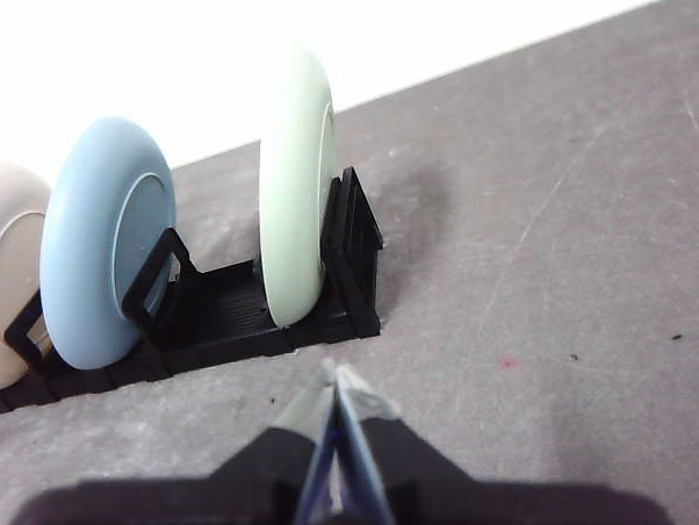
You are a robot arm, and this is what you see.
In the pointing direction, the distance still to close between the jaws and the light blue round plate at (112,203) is 23 cm.
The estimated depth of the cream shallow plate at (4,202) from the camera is 41 cm.
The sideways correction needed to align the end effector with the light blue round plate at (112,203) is 15 cm left.
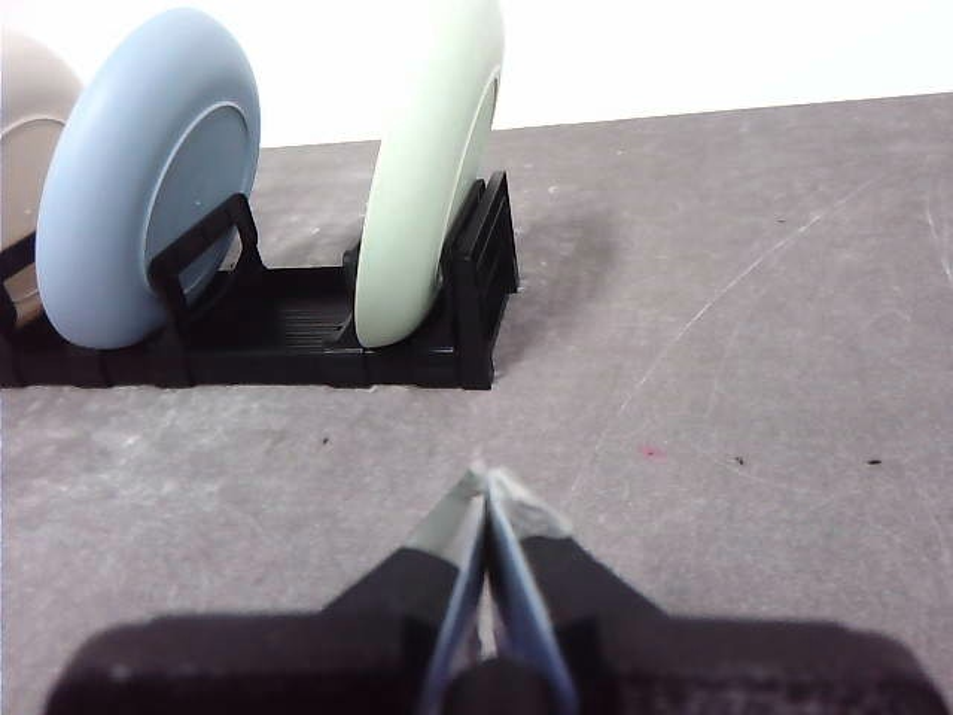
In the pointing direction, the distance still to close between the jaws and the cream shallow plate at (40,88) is 30 cm.
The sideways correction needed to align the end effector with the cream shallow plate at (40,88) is 26 cm left.
